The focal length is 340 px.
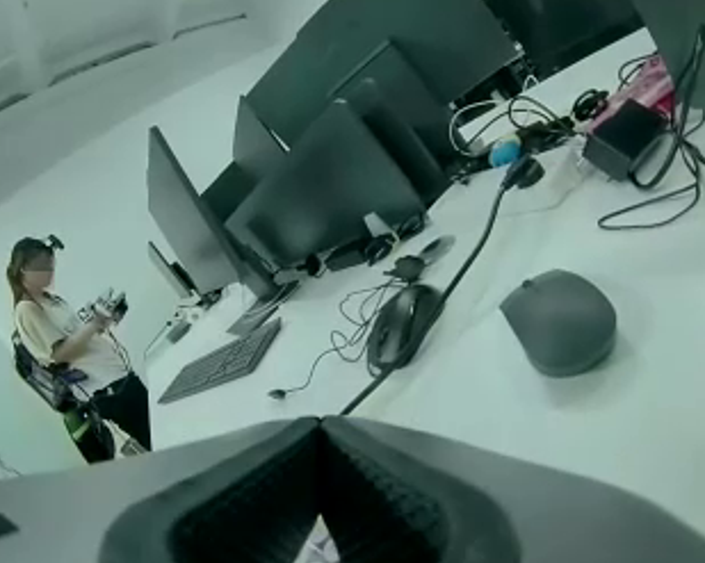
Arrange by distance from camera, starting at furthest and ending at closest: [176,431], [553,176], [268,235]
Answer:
[268,235], [176,431], [553,176]

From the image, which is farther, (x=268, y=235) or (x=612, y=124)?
(x=268, y=235)

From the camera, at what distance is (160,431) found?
1.940 ft

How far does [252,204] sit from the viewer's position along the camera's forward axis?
0.912m

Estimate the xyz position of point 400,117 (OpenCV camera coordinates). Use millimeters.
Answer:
(80, -260, 510)

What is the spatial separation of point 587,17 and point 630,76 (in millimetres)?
111

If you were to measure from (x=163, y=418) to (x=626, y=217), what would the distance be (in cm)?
82.4

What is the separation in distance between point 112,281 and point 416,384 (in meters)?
2.902

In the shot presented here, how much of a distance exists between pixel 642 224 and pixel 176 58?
4.029 meters

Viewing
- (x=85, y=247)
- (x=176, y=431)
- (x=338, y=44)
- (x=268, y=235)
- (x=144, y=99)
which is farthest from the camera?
(x=144, y=99)

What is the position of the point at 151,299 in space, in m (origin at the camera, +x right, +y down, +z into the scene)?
(-1.625, 0.177, 2.552)

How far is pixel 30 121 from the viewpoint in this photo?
2.132m

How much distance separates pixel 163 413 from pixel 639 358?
80.7 cm

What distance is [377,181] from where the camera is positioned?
22.29 inches

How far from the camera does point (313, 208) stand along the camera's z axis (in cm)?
74.0

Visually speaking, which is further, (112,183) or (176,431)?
(112,183)

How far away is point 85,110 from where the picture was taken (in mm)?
2389

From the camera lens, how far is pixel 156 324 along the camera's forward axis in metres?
2.543

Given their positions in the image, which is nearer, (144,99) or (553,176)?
(553,176)

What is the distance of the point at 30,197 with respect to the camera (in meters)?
2.117

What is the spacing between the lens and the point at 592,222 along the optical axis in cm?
27.6

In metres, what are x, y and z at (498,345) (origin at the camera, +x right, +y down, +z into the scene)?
(0.110, 0.049, 0.254)

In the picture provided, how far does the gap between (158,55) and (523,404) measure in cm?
407.5
